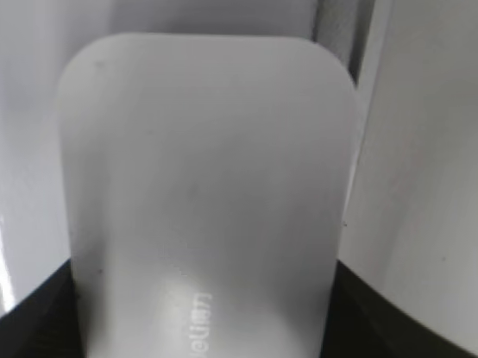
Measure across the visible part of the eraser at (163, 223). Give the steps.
True size ≈ 6.1 cm
Endpoints: (68, 223), (339, 223)
Size in pixels = 339 − 68 = 271 px
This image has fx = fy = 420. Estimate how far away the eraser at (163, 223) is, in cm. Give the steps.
Distance = focal length × true size / size in pixels = 420 × 6.1 / 271 = 9.5 cm
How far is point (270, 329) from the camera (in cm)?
10.5
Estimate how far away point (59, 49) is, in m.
0.12
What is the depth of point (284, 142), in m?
0.09
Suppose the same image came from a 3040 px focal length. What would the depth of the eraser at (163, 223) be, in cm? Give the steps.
Distance = focal length × true size / size in pixels = 3040 × 6.1 / 271 = 68.4 cm
